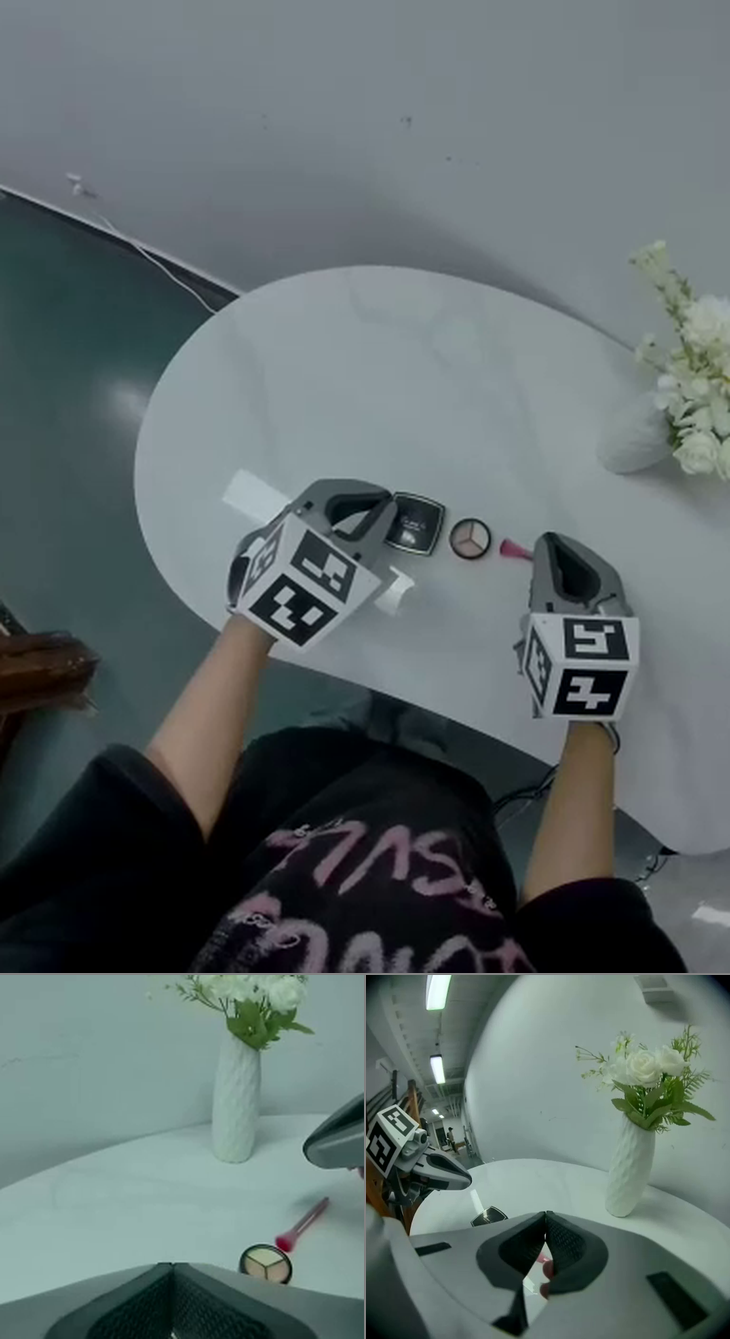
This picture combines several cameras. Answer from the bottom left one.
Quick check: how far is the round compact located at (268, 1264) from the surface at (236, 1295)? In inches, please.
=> 6 in
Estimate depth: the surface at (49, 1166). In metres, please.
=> Around 0.40 m.
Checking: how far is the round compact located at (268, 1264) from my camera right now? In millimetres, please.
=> About 195 mm from the camera.
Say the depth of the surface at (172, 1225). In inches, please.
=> The camera is 10 in from the surface at (172, 1225).
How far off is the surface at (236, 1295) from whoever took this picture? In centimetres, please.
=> Roughly 8 cm from the viewpoint.
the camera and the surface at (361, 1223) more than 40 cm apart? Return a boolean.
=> False
